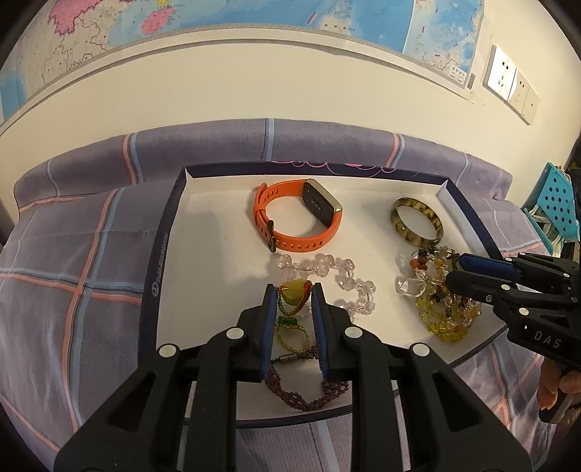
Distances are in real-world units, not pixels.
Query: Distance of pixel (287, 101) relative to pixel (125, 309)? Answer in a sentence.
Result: As the crow flies, pixel (125, 309) to pixel (287, 101) is 251 millimeters.
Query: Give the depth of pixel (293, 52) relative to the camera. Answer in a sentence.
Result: The z-distance from the camera to pixel (293, 52) is 176 millimeters.
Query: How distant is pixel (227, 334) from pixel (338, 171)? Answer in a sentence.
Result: The 3D distance between pixel (338, 171) and pixel (227, 334) comes to 172 millimeters.
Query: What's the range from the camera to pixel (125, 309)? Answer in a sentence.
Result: The range from the camera to pixel (125, 309) is 115 millimeters.
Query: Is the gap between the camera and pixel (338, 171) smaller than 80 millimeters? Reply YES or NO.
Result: NO
